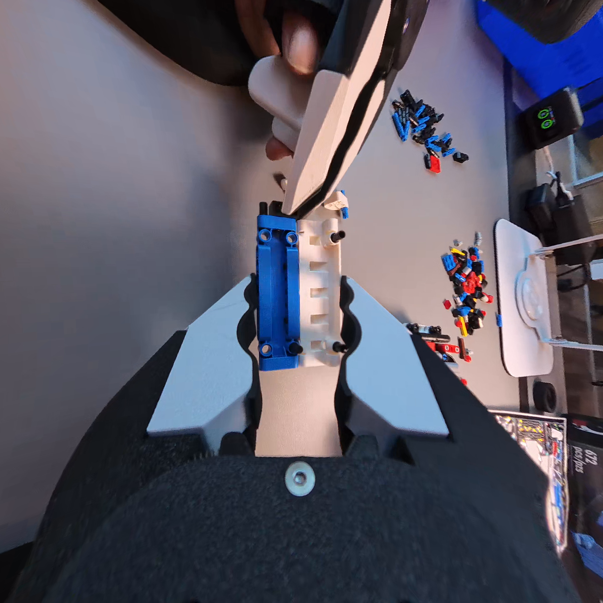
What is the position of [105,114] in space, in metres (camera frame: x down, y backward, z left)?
(-0.105, -0.143, 0.110)

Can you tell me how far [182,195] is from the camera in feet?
0.52

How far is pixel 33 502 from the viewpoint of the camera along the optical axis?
0.11m

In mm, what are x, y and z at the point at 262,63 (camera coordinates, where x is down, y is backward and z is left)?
(-125, -133, 21)

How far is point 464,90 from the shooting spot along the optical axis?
0.36m

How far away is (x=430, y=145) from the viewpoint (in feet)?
0.97

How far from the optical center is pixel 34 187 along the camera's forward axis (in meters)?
0.12

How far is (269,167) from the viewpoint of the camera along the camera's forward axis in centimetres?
19.2

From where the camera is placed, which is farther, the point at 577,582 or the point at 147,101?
the point at 577,582

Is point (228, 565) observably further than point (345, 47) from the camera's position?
No

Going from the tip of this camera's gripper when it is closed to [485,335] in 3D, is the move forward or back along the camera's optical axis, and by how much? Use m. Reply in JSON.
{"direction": "forward", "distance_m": 0.172}

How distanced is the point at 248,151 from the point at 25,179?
0.409ft

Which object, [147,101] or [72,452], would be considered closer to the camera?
[72,452]

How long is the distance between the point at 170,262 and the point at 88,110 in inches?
3.59

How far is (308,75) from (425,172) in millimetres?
218

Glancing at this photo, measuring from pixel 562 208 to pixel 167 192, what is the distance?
0.57m

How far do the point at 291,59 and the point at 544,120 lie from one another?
57.1cm

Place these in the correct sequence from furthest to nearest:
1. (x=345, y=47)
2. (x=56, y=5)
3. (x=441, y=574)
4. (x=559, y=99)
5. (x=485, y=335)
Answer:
(x=559, y=99), (x=485, y=335), (x=56, y=5), (x=345, y=47), (x=441, y=574)

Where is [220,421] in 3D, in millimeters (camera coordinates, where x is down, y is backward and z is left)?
(31, -64, 21)

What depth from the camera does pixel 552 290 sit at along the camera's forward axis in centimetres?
45.1

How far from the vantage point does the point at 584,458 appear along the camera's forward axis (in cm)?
35.6

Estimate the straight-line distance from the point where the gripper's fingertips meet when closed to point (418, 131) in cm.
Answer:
26.7

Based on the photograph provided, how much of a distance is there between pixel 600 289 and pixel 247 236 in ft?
14.40

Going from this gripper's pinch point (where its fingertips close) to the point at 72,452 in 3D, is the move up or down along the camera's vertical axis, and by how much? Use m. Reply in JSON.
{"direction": "down", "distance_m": 0.087}

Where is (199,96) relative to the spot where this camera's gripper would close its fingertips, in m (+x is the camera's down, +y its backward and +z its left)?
(-0.124, -0.018, 0.068)

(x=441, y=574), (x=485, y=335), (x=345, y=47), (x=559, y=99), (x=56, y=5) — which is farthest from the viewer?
(x=559, y=99)

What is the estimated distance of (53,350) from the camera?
0.403 ft
